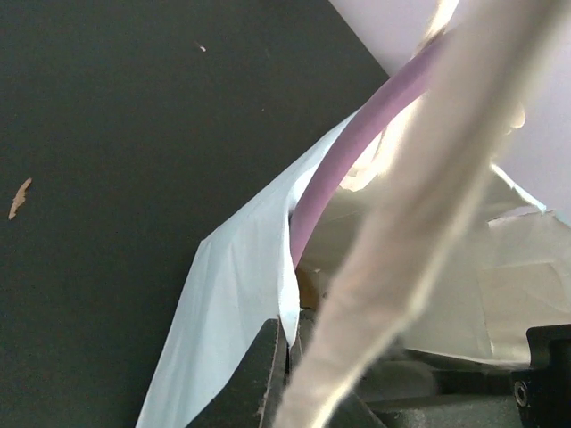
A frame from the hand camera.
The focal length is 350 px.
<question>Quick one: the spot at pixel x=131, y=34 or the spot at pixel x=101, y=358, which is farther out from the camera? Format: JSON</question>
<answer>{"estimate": "spot at pixel x=131, y=34"}</answer>
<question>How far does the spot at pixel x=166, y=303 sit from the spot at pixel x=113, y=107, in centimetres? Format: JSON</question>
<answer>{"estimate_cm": 21.7}</answer>
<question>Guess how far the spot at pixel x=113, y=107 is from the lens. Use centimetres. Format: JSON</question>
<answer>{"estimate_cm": 37.3}</answer>
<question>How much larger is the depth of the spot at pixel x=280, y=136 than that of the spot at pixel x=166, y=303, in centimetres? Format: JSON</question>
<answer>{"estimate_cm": 13.7}</answer>
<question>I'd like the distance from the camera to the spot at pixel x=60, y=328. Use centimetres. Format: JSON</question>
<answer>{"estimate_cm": 28.2}</answer>
